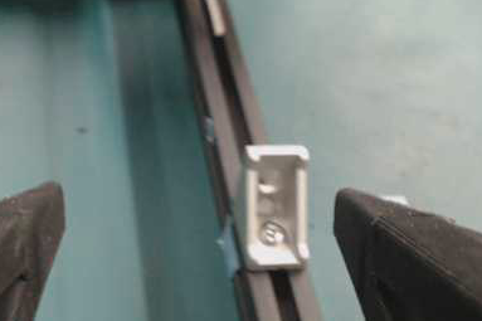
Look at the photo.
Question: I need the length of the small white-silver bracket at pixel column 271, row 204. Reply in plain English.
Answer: Best guess, 38 millimeters.

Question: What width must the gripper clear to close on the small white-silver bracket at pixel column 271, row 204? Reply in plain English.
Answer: Just about 22 millimeters.

